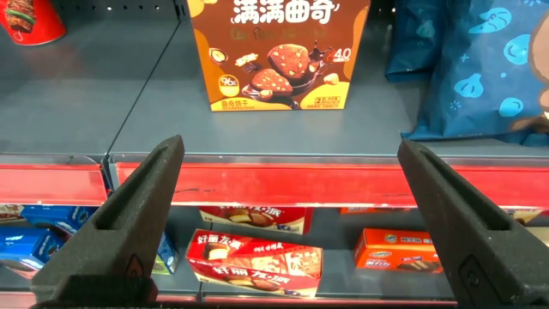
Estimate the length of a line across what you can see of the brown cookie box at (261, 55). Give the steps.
Physical span ≈ 12.7 cm
Endpoints: (199, 55), (356, 55)
Span in the image = 356 − 199 = 157 px
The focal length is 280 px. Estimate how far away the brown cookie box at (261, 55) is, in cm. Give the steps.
Distance from the camera = focal length × physical span / span in the image = 280 × 12.7 / 157 = 22.6 cm
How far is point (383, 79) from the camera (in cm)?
31.1
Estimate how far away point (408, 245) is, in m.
0.514
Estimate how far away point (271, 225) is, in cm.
61.3
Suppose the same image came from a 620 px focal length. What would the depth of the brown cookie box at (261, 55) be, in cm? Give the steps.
Distance from the camera = focal length × physical span / span in the image = 620 × 12.7 / 157 = 50.2 cm
